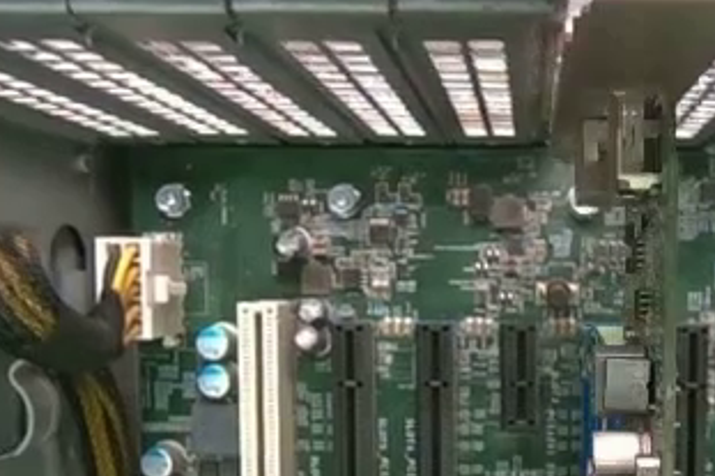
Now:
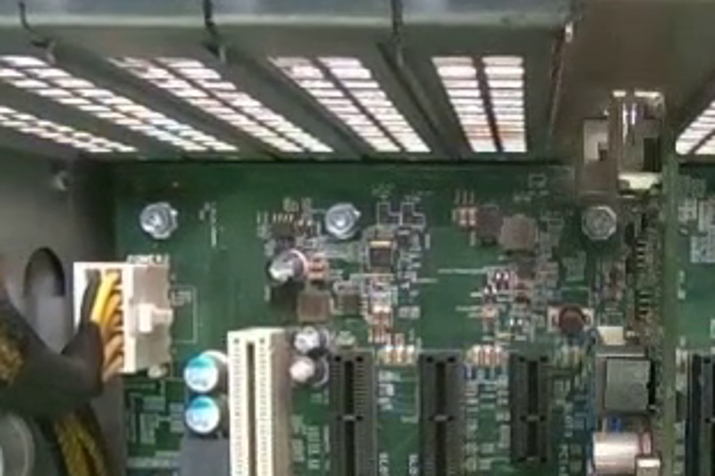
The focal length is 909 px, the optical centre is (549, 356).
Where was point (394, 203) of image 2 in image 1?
[392, 184]
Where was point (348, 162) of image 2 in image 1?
[350, 145]
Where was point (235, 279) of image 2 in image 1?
[244, 255]
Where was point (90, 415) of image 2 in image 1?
[110, 379]
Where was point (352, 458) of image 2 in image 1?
[353, 422]
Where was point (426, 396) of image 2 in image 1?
[422, 364]
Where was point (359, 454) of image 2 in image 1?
[360, 418]
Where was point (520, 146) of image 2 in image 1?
[508, 129]
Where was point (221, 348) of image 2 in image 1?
[231, 319]
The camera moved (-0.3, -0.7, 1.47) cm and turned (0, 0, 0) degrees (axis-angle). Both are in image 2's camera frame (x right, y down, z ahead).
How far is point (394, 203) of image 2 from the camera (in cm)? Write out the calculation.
In image 1: (392, 184)
Lens distortion: small
Corrected for the turn = (392, 184) rotated by (0, 0, 0) degrees = (392, 184)
Shift in y = 184 − 203 = -19 px
Pixels from centre = 184 − 356 = -172 px
Depth = (focal length × move down − pixels from centre × move ahead) / shift = (909 × (-0.7) − (-172) × 1.47) / (-19) = (-636.3 − (-252.84)) / (-19) = -383.46 / (-19) = 20.2 cm
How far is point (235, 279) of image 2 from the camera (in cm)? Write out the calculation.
In image 1: (244, 255)
Lens distortion: small
Corrected for the turn = (244, 255) rotated by (0, 0, 0) degrees = (244, 255)
Shift in y = 255 − 279 = -24 px
Pixels from centre = 255 − 356 = -101 px
Depth = (focal length × move down − pixels from centre × move ahead) / shift = (909 × (-0.7) − (-101) × 1.47) / (-24) = (-636.3 − (-148.47)) / (-24) = -487.83 / (-24) = 20.3 cm
